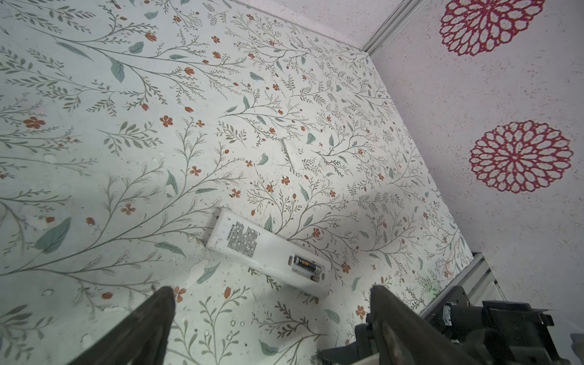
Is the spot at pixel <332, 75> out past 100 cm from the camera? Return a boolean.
false
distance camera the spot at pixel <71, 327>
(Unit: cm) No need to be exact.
18 cm
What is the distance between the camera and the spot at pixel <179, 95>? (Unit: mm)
313 mm
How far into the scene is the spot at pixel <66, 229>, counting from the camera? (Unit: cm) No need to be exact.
20 cm
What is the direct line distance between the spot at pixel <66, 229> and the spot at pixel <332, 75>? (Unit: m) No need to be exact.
0.61 m
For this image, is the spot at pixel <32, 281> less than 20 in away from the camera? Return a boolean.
true
